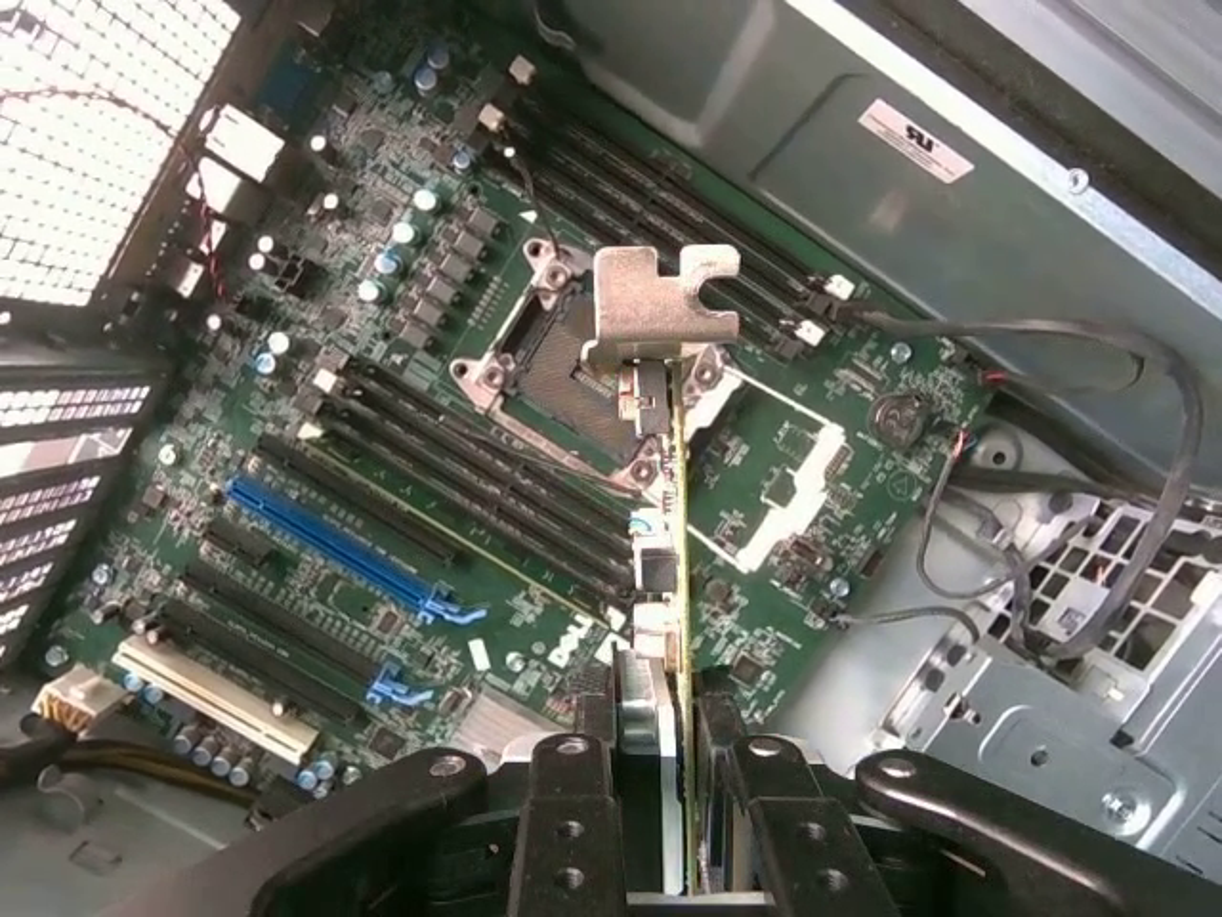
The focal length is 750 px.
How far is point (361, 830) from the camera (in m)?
0.086
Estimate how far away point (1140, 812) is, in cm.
25.2
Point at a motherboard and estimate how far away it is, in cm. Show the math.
Position in the image: (363, 558)
Endpoints: (270, 772), (682, 153)
Apparent size = sqrt((682 - 270)**2 + (772 - 153)**2) = 744 px
Physical size ~ 30.9 cm
Depth = focal length * physical size / apparent size = 750 * 30.9 / 744 = 31.1 cm
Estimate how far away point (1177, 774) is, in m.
0.251
